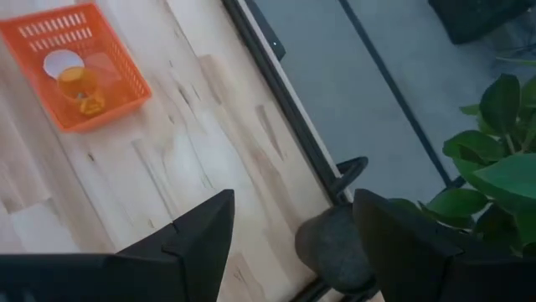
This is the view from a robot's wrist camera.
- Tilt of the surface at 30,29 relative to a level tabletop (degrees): 77 deg
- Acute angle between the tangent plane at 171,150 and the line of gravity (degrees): 90 deg
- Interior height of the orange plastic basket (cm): 5 cm
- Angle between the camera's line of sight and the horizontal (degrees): 64 deg
